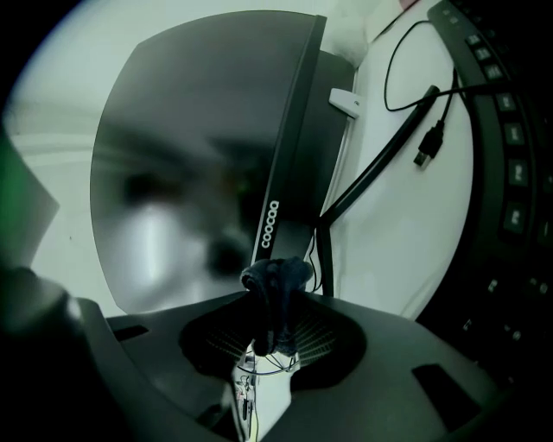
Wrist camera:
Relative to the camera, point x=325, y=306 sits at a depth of six centimetres.
